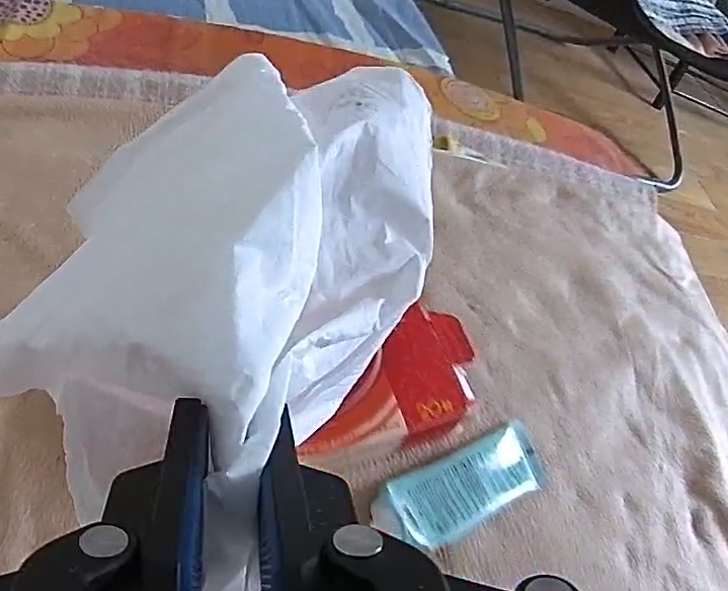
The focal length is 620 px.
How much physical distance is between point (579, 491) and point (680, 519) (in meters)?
0.09

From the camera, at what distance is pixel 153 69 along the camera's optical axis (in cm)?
41.0

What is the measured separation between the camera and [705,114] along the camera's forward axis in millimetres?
1824

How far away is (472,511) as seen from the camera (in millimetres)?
270

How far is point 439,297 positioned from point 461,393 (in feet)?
0.26

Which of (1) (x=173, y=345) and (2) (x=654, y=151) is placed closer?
(1) (x=173, y=345)

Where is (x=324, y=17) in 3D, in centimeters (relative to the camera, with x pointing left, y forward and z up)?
(3.1, 59.5, 28.3)

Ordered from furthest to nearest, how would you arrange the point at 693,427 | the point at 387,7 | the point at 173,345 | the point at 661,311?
the point at 387,7
the point at 661,311
the point at 693,427
the point at 173,345

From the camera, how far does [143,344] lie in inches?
4.21

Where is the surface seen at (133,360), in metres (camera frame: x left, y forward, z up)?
(0.042, 0.108, -0.012)

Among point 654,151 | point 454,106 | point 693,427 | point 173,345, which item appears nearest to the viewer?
point 173,345

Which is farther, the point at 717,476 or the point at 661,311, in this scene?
the point at 661,311

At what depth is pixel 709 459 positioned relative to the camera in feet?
1.19

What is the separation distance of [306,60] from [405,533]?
1.255 feet

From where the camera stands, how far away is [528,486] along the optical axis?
11.75 inches

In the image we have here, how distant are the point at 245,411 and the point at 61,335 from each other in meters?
0.05

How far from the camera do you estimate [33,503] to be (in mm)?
206

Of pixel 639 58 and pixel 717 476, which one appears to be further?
pixel 639 58

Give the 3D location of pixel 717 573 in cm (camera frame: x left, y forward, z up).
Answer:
(-23.1, 31.7, -17.1)

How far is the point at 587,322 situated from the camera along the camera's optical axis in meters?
0.39

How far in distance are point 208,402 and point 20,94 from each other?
317 mm

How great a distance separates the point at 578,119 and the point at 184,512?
1489 millimetres

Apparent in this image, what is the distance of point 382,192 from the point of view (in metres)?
0.15
